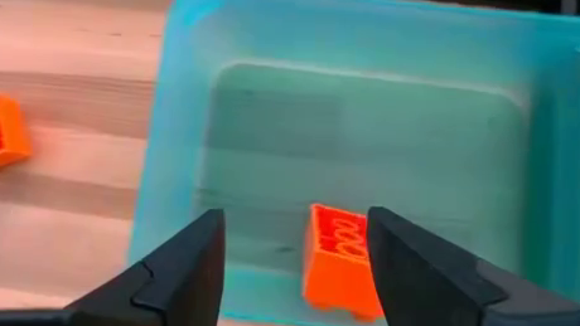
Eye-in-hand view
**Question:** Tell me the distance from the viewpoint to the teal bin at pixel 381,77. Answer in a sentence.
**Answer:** It's about 22.8 centimetres away.

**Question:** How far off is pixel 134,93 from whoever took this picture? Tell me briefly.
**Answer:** 22.1 centimetres or so.

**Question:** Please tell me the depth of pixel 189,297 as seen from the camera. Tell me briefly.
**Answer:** Approximately 7.2 centimetres.

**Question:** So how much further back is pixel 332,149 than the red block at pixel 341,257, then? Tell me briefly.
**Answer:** 5.4 centimetres more distance.

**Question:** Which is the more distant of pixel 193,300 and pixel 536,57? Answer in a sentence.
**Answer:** I think pixel 536,57.

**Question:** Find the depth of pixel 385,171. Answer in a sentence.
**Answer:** Its depth is about 22.3 centimetres.

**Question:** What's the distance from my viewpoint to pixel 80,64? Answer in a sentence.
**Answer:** It's about 22.1 centimetres away.

